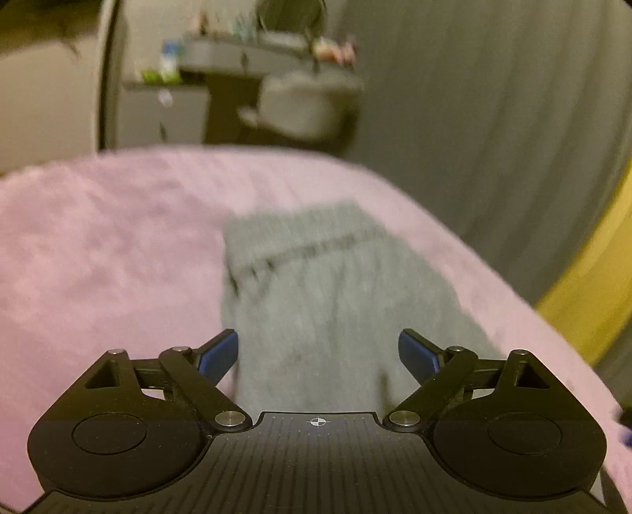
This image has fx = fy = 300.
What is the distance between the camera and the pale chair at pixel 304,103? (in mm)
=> about 992mm
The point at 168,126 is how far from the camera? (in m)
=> about 1.033m
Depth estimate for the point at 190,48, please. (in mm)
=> about 840mm
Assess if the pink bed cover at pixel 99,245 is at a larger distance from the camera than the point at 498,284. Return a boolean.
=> false
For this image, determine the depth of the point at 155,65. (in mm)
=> about 897mm
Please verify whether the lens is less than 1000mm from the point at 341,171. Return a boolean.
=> true
